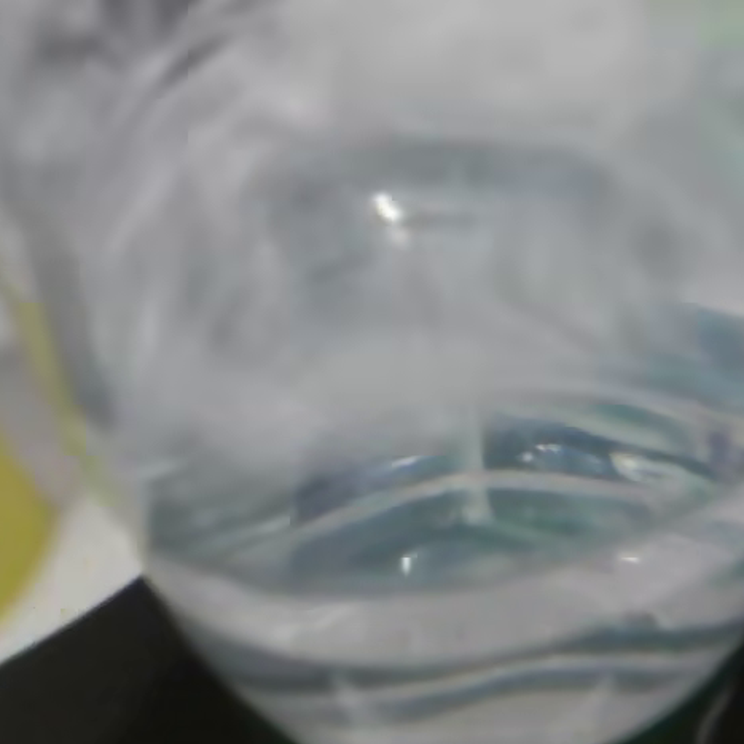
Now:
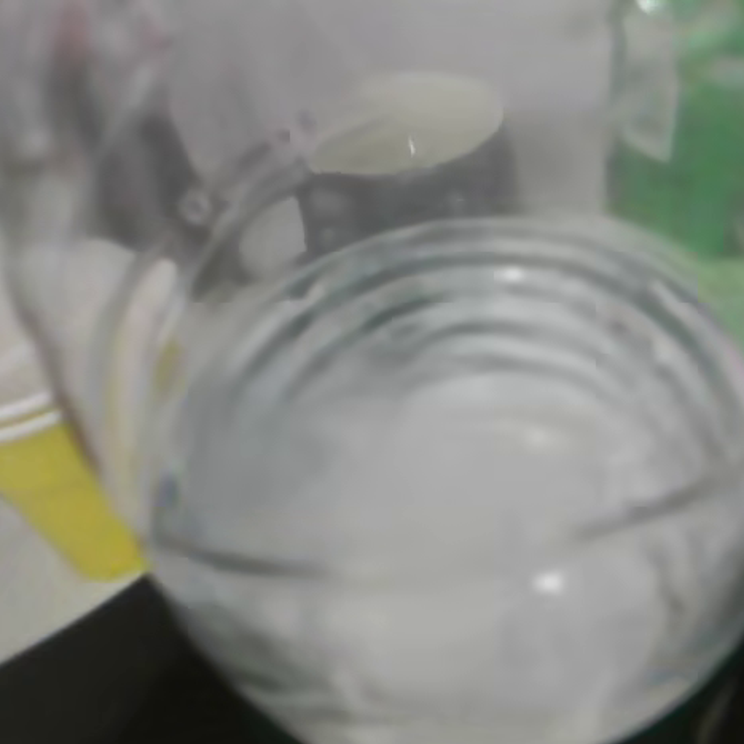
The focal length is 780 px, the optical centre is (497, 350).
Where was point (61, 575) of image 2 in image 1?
out of view
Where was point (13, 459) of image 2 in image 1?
out of view
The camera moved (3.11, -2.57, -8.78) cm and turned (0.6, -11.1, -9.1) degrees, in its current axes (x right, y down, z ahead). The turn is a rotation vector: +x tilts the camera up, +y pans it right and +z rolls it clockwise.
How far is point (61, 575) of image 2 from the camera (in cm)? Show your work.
In image 1: out of view, so can't triangulate
Depth ≈ 25.5 cm
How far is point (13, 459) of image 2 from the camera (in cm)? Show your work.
In image 1: out of view, so can't triangulate
Depth ≈ 19.9 cm
